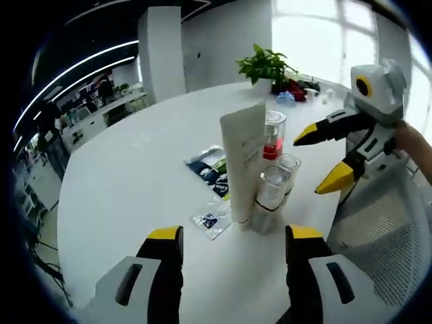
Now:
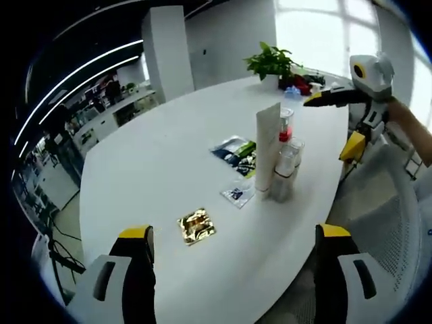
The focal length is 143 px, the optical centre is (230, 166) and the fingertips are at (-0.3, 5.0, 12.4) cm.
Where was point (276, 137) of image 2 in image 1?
[259, 153]
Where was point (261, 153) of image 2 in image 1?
[235, 176]
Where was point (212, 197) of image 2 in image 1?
[180, 222]
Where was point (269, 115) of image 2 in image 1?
[246, 121]
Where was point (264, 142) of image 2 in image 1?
[238, 161]
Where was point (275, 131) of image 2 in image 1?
[258, 145]
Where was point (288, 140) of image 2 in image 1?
[277, 158]
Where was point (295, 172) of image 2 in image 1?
[285, 201]
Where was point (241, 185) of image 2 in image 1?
[217, 209]
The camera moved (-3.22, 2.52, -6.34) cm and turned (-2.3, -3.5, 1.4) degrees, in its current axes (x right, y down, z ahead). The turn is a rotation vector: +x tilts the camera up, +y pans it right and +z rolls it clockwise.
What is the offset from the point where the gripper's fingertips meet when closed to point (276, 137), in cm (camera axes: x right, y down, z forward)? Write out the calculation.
Same point in image 1: (259, 153)
Lens distortion: too large to triangulate
Estimated depth ≈ 20.1 cm
Right of the camera ≈ 6.8 cm
Down from the camera ≈ -4.3 cm
Offset = (right, down, depth) − fingertips = (6.8, -4.3, 20.1) − (-0.3, 5.0, 12.4) = (7.1, -9.3, 7.7) cm
Between the fingers? no
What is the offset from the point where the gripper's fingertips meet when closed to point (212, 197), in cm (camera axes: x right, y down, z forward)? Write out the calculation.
Same point in image 1: (180, 222)
Lens distortion: too large to triangulate
Estimated depth ≈ 30.1 cm
Right of the camera ≈ -3.9 cm
Down from the camera ≈ 6.7 cm
Offset = (right, down, depth) − fingertips = (-3.9, 6.7, 30.1) − (-0.3, 5.0, 12.4) = (-3.6, 1.7, 17.7) cm
Between the fingers? no
